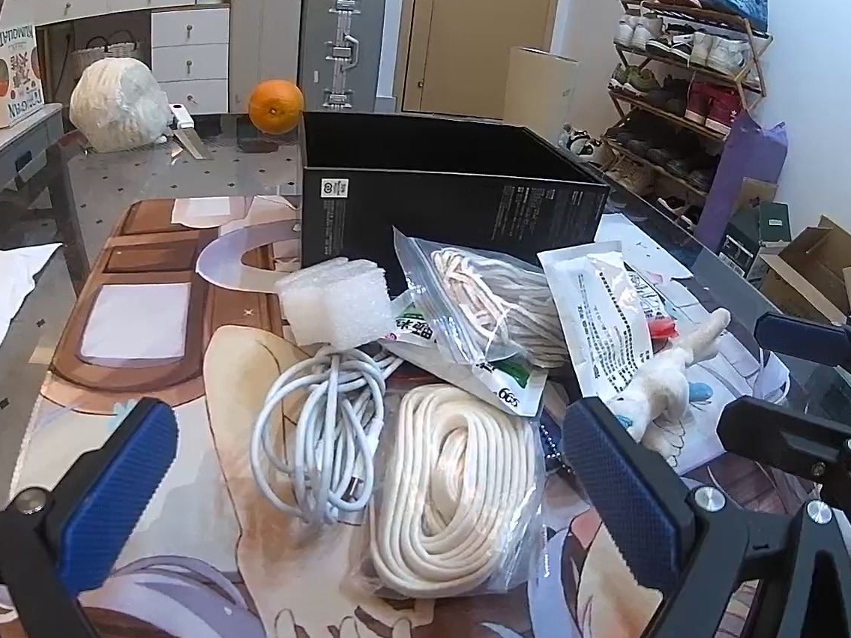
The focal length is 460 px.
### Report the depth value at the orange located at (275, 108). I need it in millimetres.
about 475 mm

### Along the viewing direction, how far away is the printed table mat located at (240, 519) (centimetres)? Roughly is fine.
about 14 cm

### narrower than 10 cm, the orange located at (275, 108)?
yep

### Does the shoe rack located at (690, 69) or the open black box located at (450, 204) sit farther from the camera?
the shoe rack

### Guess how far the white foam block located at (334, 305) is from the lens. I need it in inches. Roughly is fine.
about 6 in

